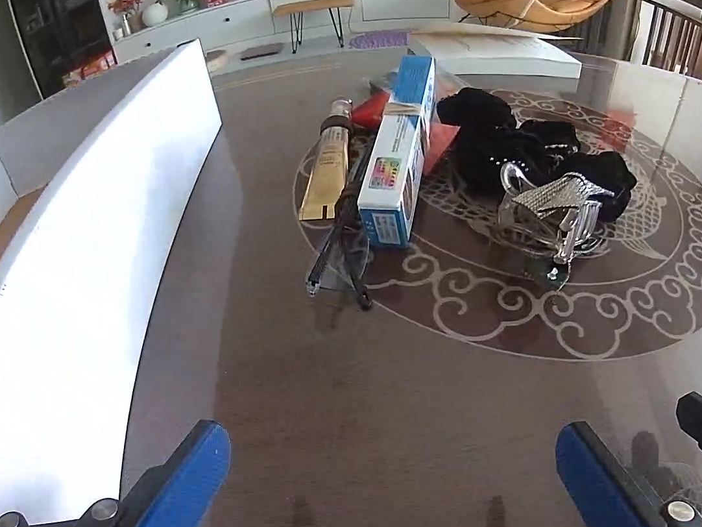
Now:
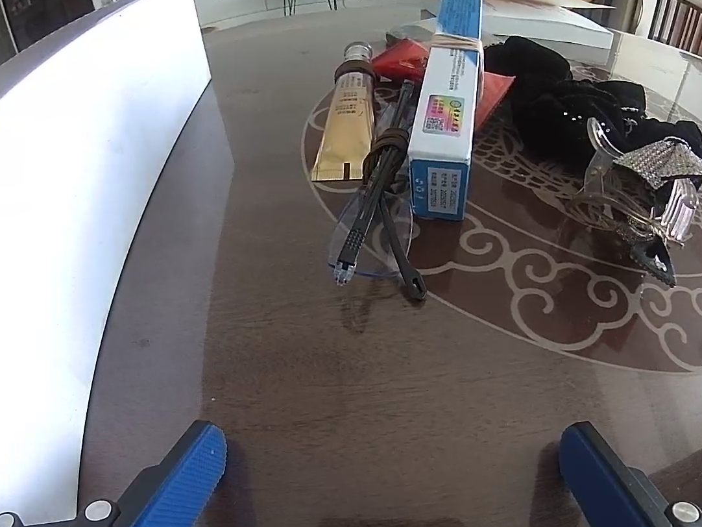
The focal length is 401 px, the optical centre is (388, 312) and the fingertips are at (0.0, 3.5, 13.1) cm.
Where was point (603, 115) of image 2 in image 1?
[525, 157]
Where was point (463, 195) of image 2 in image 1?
[404, 230]
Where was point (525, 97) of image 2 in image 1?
[465, 144]
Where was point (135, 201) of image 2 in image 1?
[165, 236]
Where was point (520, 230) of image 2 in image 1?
[449, 254]
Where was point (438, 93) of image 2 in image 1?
[383, 155]
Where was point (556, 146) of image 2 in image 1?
[489, 184]
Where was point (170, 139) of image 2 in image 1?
[191, 181]
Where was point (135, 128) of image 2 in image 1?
[162, 177]
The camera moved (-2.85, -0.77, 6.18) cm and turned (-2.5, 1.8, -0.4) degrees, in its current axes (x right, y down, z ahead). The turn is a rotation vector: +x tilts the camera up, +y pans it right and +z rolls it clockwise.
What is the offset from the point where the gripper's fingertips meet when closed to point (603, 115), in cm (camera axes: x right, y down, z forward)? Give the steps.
Match in image 1: (525, 157)
Lens distortion: too large to triangulate
Depth ≈ 16.1 cm
Right of the camera ≈ 10.7 cm
Down from the camera ≈ -9.8 cm
Offset = (right, down, depth) - fingertips = (10.7, -9.8, 16.1) - (0.0, 3.5, 13.1) = (10.7, -13.3, 3.0) cm
Is that point where the fingertips would close? no
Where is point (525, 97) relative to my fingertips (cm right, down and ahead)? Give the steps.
Match in image 1: (465, 144)
Lens distortion: too large to triangulate
Depth ≈ 17.8 cm
Right of the camera ≈ 7.1 cm
Down from the camera ≈ -11.2 cm
Offset = (right, down, depth) - fingertips = (7.1, -11.2, 17.8) - (0.0, 3.5, 13.1) = (7.1, -14.7, 4.7) cm
Is that point where the fingertips would close? no
